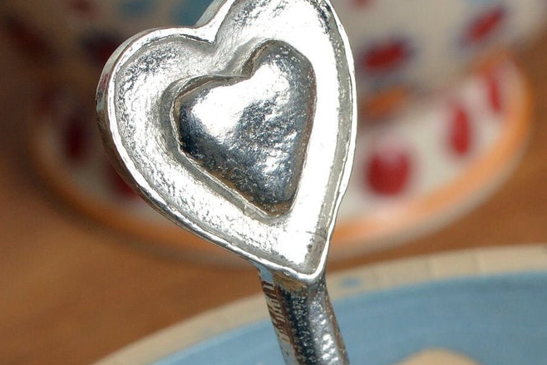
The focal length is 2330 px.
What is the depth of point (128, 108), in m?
0.184
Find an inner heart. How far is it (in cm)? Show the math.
Position in the image: (251, 125)
Edges: (238, 194), (269, 42)
Span in pixels = sqrt((269 - 238)^2 + (194 - 42)^2) = 155 px
Actual span ≈ 1.2 cm
Depth = focal length * actual span / span in pixels = 2330 * 1.2 / 155 = 18.0 cm
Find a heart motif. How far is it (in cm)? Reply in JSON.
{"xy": [242, 121], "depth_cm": 18.5}
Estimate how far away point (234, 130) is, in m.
0.185
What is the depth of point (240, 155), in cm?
18.6
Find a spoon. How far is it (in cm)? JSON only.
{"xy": [278, 210], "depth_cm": 18.8}
